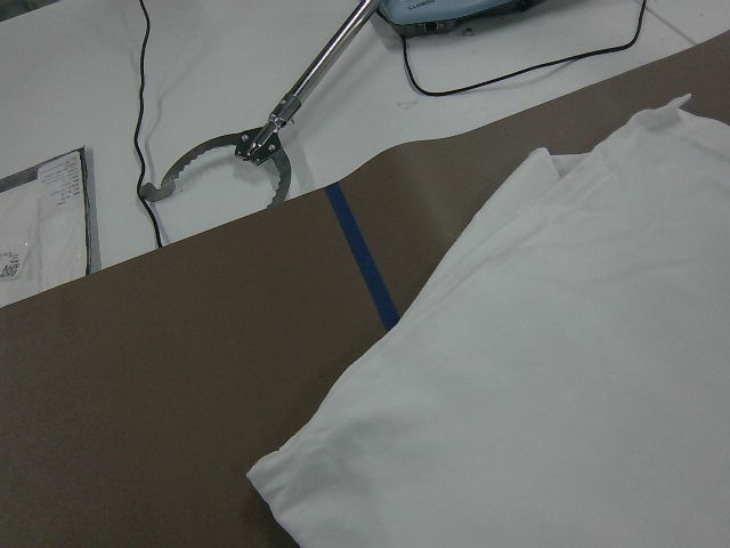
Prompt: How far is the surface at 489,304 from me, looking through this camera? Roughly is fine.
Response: Approx. 0.29 metres.

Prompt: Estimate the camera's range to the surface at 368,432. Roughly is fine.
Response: Approx. 0.26 metres.

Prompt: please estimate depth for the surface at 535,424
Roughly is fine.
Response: Approx. 0.25 metres.

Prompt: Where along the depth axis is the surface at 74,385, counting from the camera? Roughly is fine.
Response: Approx. 0.31 metres.

